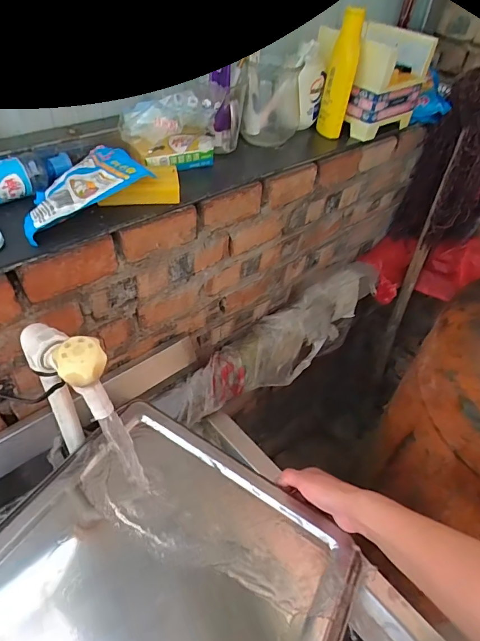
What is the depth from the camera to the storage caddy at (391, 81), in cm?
76.5
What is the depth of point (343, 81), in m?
0.691
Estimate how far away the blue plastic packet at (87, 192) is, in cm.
52.2
